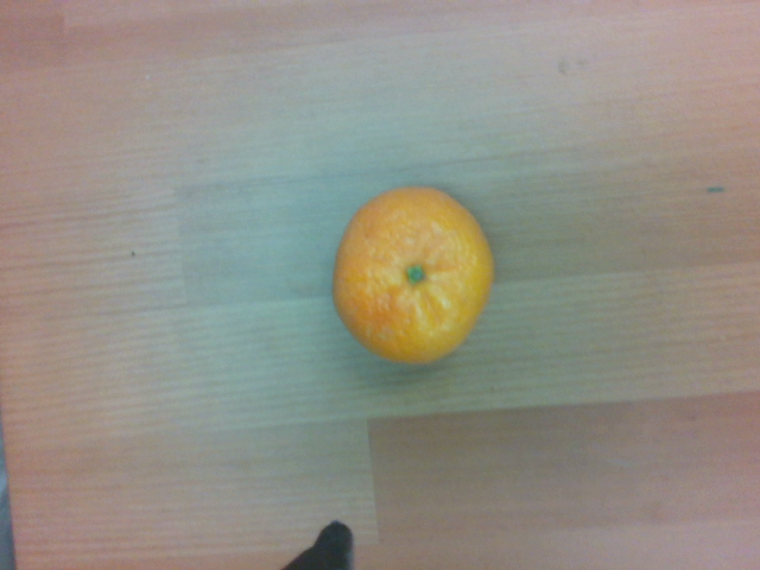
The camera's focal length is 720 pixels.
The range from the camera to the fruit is 22 centimetres.
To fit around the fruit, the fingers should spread 5 centimetres.
